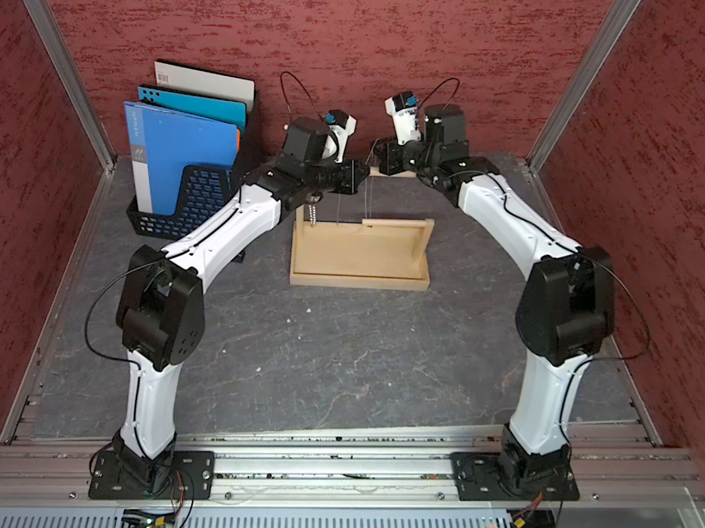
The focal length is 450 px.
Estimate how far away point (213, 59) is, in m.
1.03
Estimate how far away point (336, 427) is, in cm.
81.0
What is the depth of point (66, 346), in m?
0.90
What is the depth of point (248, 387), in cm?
85.2
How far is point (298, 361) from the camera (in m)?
0.88
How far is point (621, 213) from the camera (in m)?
0.94
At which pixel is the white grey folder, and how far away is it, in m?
(202, 83), 0.997 m
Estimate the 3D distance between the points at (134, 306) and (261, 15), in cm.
66.7
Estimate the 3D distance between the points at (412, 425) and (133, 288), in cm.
57.5
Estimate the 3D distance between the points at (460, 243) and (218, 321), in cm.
58.6
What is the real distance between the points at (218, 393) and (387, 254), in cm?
46.9
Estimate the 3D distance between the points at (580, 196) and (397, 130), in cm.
57.4
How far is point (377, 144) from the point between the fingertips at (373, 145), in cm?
2.1
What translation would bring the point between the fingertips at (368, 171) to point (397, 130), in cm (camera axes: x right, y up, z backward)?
4.6, 7.3, 4.7
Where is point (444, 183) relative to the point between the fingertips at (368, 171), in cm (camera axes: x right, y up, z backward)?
9.1, -3.0, 17.5
